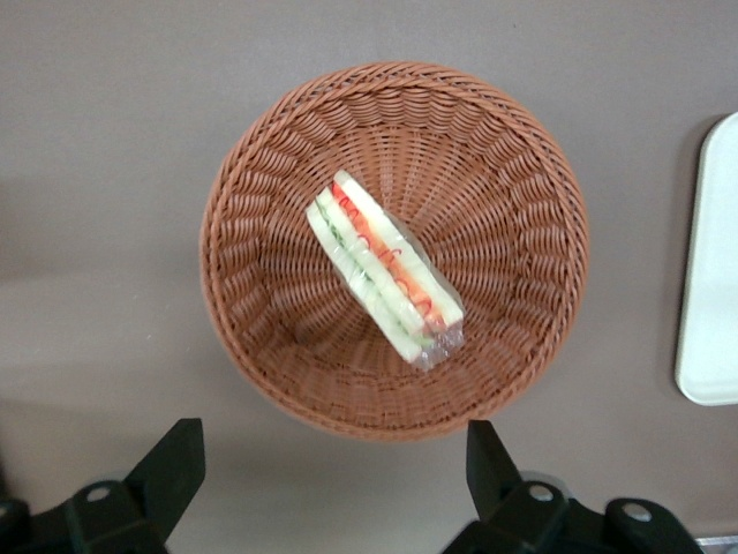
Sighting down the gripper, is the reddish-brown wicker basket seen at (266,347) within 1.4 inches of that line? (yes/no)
no
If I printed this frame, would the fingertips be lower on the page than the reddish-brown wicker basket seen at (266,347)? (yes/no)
yes
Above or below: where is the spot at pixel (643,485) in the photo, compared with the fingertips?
below
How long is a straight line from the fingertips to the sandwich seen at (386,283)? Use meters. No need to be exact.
roughly 0.13 meters
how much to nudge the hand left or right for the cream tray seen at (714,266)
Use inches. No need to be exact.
12 inches right
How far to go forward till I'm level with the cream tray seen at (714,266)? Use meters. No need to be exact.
roughly 0.24 meters
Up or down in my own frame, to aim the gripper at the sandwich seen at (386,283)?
up
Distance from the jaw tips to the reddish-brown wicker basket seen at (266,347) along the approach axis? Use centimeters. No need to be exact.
roughly 21 centimeters
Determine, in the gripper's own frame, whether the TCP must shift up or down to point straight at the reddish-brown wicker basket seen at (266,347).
down
